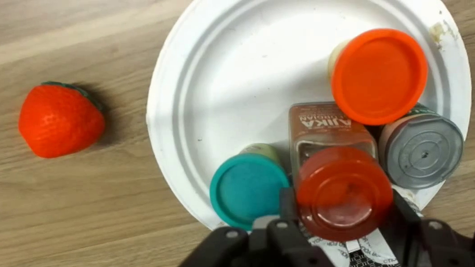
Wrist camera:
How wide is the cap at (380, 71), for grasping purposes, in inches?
2.0
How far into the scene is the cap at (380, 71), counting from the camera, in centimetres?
17.8
